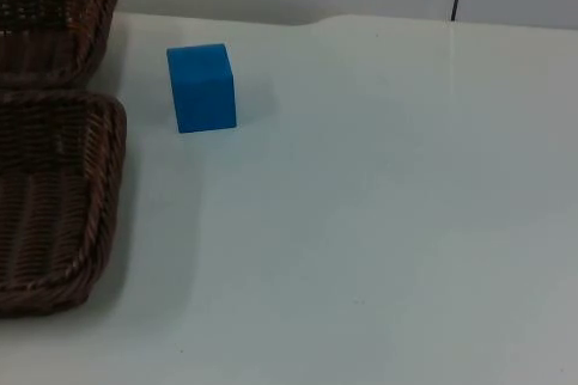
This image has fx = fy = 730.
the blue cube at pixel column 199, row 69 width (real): 47 mm
